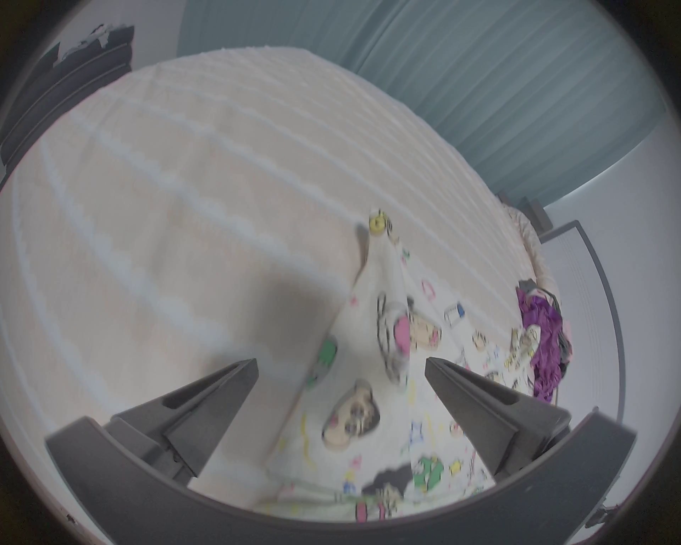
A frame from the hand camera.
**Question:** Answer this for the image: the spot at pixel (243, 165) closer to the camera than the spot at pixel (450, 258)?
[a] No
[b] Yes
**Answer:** b

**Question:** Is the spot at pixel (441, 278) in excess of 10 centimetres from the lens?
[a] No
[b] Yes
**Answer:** b

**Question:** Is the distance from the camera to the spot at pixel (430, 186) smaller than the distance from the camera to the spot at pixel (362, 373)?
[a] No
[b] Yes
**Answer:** a

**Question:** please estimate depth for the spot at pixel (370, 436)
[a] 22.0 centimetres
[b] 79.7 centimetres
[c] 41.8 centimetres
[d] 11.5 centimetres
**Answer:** d

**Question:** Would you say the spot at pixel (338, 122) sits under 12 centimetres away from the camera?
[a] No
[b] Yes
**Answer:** a

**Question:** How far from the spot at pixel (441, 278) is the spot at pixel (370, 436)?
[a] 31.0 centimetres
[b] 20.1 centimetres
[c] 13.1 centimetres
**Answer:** b

